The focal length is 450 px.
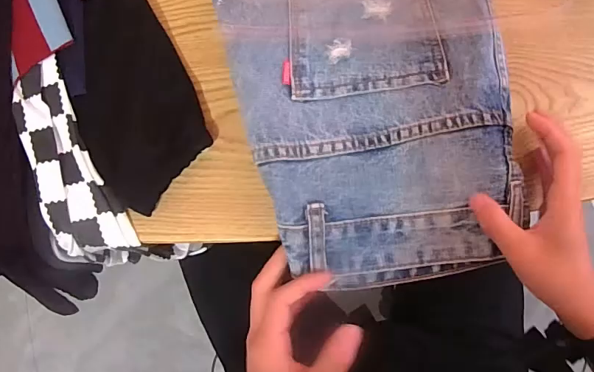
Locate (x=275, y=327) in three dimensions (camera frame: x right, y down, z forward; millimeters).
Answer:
(-18, 104, 321)

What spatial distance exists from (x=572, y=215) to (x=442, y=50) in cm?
17.2

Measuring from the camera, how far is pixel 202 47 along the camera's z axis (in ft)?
1.310

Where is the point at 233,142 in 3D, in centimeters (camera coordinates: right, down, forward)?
(-5.5, -3.7, 39.3)

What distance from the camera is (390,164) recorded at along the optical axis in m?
0.350

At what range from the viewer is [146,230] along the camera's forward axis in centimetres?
39.8

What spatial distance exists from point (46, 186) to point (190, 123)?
0.154 m

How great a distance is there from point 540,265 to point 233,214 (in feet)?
0.823

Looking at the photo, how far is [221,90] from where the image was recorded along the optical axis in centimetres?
39.7

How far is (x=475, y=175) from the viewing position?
1.074 ft

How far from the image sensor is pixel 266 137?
0.337 metres

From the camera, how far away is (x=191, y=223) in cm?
39.6

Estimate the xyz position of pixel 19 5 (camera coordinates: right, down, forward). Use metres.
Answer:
(-0.285, -0.160, 0.363)

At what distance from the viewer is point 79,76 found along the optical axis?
39.0 centimetres

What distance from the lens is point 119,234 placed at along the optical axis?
1.292ft
